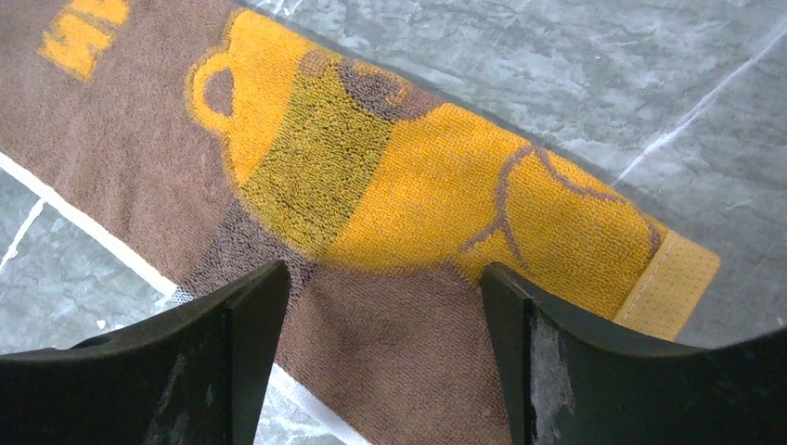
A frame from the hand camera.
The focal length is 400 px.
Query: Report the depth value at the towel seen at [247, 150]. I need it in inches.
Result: About 7.0 inches
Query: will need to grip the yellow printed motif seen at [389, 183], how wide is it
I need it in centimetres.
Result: About 7.5 centimetres
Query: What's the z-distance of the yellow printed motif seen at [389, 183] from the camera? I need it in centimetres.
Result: About 16.2 centimetres
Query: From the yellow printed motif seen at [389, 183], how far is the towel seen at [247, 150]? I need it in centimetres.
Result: About 6.6 centimetres
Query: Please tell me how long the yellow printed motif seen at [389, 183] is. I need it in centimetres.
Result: About 20.6 centimetres
